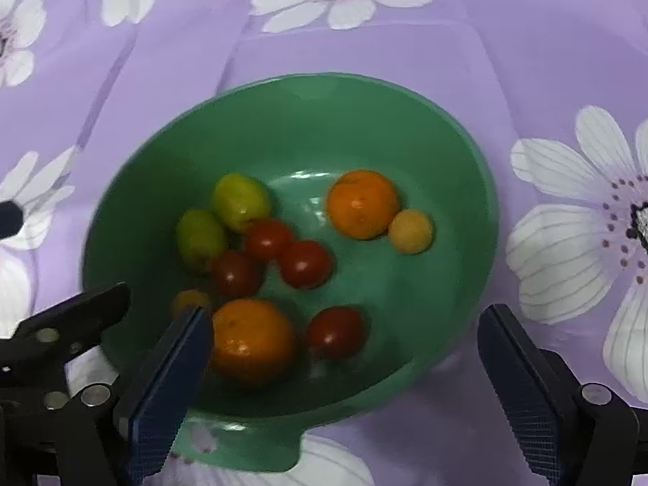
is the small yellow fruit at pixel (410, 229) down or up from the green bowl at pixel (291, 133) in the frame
down

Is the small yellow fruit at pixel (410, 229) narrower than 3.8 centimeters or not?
Yes

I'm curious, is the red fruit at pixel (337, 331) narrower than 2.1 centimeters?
No

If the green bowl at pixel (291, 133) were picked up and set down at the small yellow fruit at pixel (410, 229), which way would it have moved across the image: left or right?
right

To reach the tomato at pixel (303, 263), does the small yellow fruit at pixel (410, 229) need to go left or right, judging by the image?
left

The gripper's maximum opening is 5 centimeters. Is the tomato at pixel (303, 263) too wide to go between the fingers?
No

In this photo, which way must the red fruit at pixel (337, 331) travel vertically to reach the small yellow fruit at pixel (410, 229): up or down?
up

